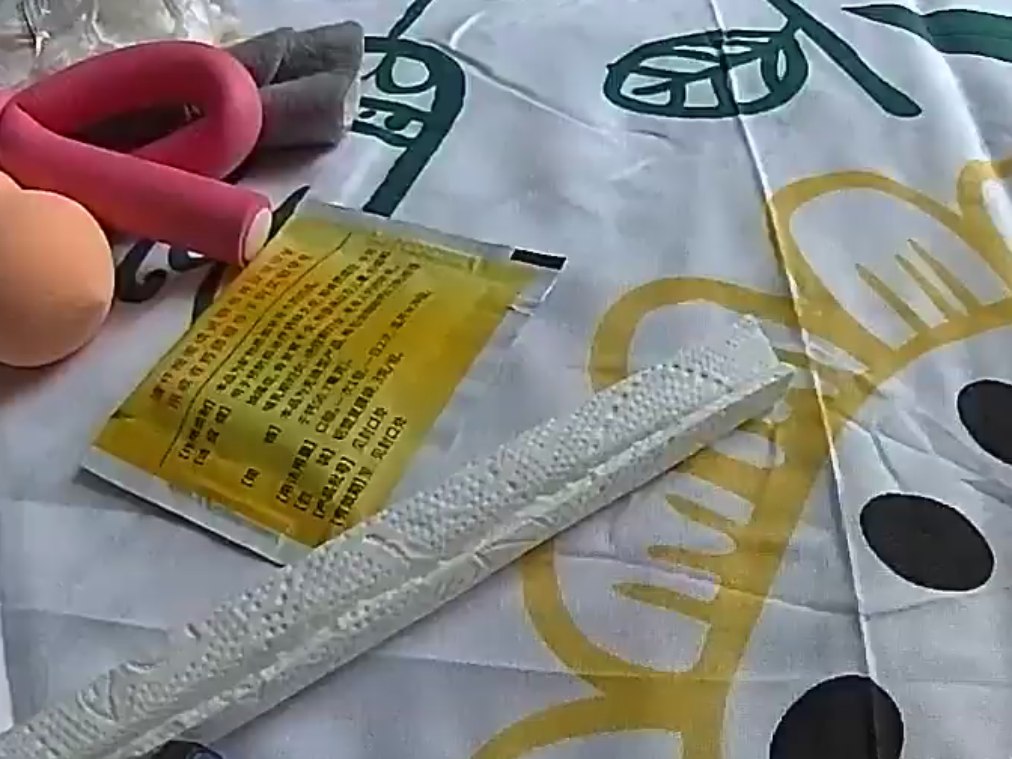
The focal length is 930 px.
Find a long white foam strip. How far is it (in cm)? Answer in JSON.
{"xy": [378, 588], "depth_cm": 12.2}
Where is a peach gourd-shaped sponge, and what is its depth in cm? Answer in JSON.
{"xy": [9, 271], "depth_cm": 13.8}
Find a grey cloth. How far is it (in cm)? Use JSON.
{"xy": [318, 60], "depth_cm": 19.1}
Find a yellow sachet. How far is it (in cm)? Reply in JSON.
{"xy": [318, 384], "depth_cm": 14.8}
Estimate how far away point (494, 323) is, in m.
0.16
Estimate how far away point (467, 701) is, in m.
0.12
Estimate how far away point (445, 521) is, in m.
0.13
